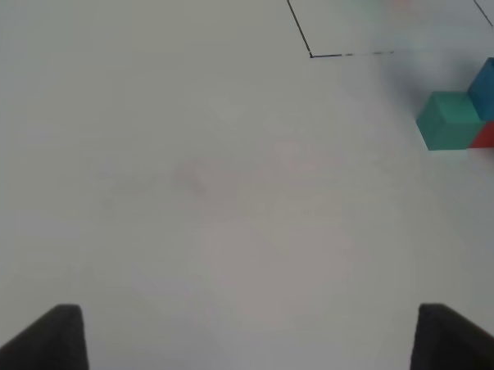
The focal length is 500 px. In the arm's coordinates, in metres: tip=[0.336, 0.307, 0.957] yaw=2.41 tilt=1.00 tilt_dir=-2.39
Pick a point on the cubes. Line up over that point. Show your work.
Cubes: at (450, 120)
Going straight down, the gripper lands: below the picture
Offset right in the picture ~ 0.215 m
Offset up in the picture ~ 0.265 m
Picture right, in the arm's axes = (cos(yaw), sin(yaw)) = (cos(2.41), sin(2.41)) = (-0.744, 0.668)
Picture up, in the arm's axes = (-sin(yaw), cos(yaw)) = (-0.668, -0.744)
Move = offset right * picture right + offset up * picture up = 0.215 * (-0.744, 0.668) + 0.265 * (-0.668, -0.744) = (-0.337, -0.054) m
New position = tip + move = (0.336, 0.307) + (-0.337, -0.054) = (-0.001, 0.253) m
Length of the move = sqrt((-0.337)**2 + (-0.054)**2) = 0.341 m
Lined up already (within 0.02 m)? 0.341 >= 0.02, so no
